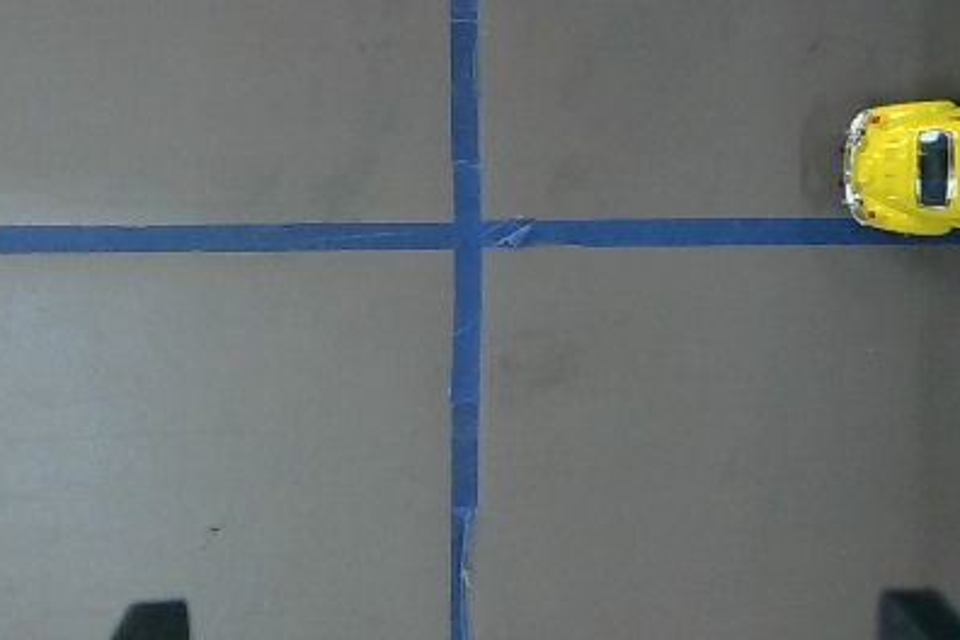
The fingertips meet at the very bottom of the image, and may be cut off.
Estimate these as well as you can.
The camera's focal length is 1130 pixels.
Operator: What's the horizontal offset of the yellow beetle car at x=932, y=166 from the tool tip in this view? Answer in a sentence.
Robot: Measured sideways from the fingers, the position of the yellow beetle car at x=932, y=166 is 15.0 cm right.
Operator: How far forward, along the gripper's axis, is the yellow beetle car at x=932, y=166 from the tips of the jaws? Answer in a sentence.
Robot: Along the tool axis, the yellow beetle car at x=932, y=166 sits beyond the tool tip by 22.3 cm.
